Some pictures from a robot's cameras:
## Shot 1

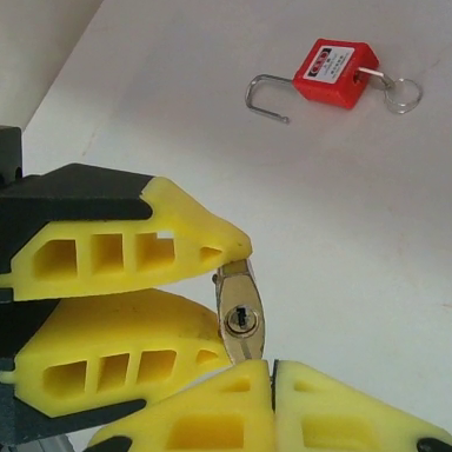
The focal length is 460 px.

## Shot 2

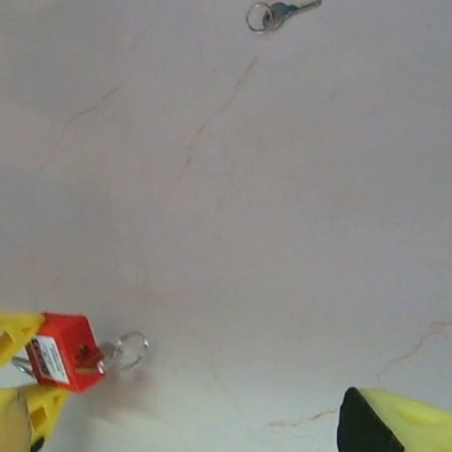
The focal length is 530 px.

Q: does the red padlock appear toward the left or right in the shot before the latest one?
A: Right.
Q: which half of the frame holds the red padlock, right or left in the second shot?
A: Left.
